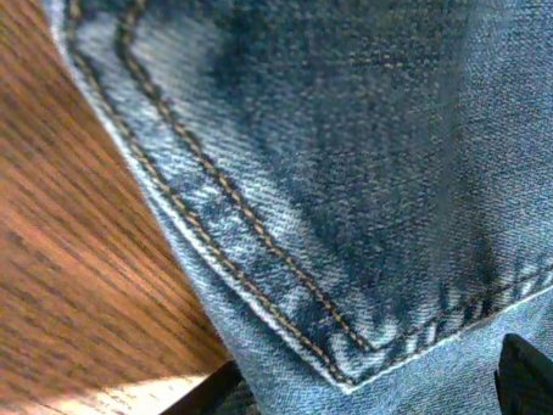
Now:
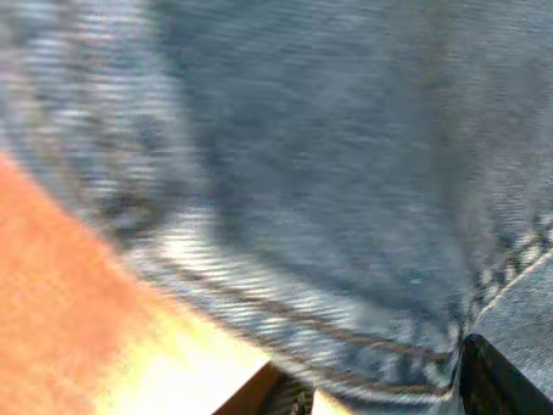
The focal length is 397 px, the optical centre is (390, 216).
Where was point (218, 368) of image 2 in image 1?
out of view
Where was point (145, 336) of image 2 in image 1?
out of view
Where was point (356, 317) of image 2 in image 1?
out of view
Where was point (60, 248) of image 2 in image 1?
out of view
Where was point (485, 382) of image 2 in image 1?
on the gripper
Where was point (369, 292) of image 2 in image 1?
out of view
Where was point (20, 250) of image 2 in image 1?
out of view
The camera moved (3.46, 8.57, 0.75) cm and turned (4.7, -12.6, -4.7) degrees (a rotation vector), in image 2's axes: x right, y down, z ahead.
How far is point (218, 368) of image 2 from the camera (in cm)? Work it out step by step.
Match in image 1: out of view, so can't triangulate
Depth by eye ~ 11.6 cm
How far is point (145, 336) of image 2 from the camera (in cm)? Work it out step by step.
Match in image 1: out of view, so can't triangulate
Depth by eye ~ 10.6 cm
